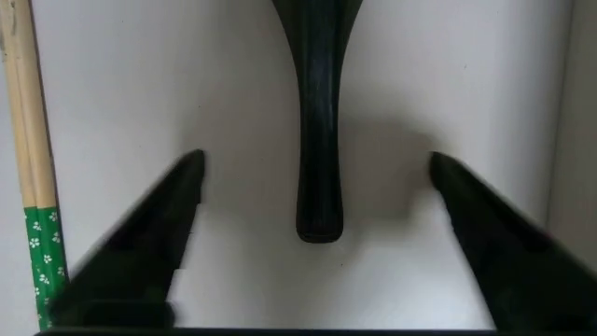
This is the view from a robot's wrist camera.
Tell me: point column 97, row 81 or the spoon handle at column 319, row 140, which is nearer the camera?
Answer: spoon handle at column 319, row 140
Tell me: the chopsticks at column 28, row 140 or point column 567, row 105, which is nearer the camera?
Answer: point column 567, row 105
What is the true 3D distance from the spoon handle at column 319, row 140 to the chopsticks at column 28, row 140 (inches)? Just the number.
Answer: 5.7
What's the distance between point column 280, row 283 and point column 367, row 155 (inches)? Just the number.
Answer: 3.1
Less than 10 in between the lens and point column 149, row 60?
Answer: Yes.
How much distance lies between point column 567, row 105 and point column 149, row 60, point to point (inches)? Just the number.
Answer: 7.6
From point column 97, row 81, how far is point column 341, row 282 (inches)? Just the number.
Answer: 6.3
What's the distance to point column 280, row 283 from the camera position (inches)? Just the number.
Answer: 6.1
